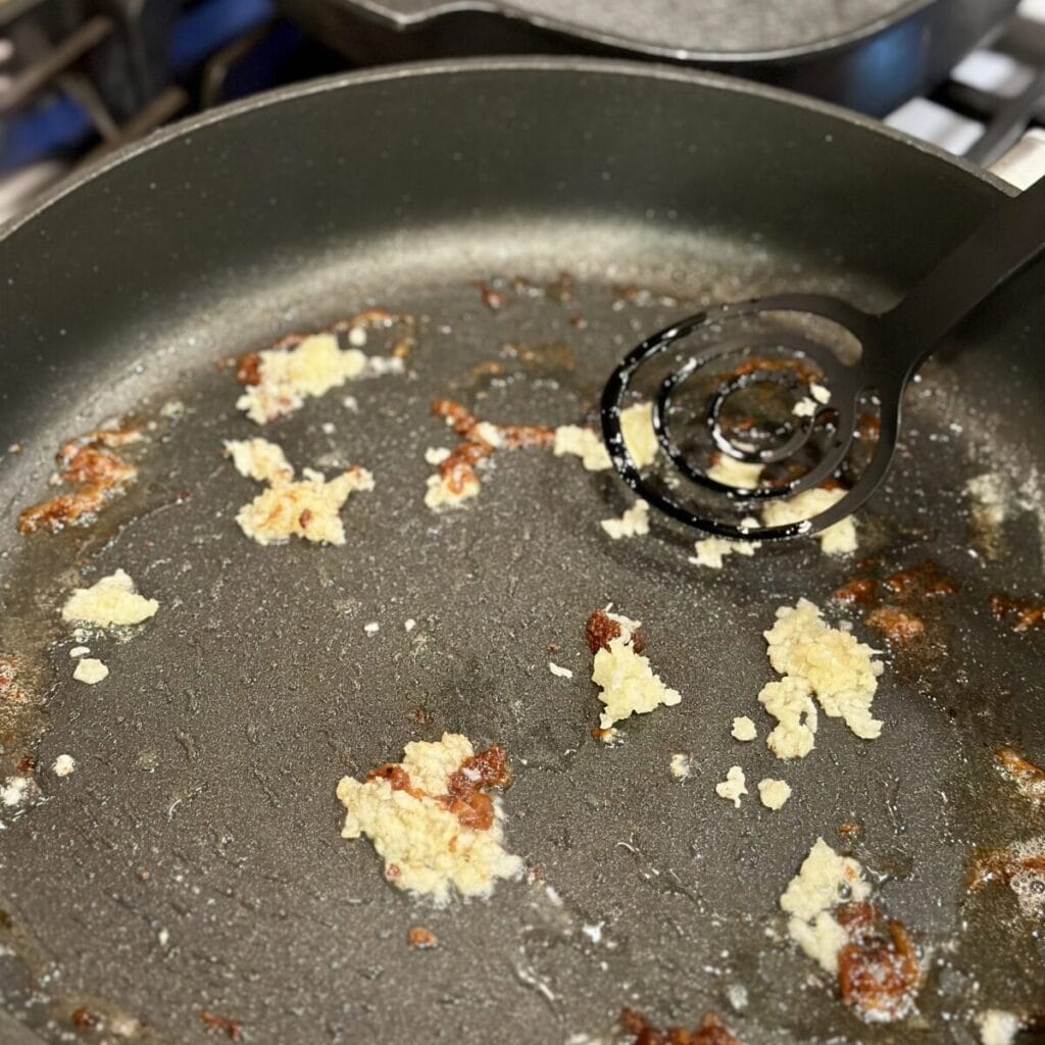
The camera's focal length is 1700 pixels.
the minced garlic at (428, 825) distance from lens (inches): 14.8
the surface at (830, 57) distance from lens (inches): 18.1
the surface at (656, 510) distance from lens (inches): 16.9
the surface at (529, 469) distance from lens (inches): 17.2
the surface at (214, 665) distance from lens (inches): 15.7
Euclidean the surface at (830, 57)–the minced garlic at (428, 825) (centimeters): 23.5
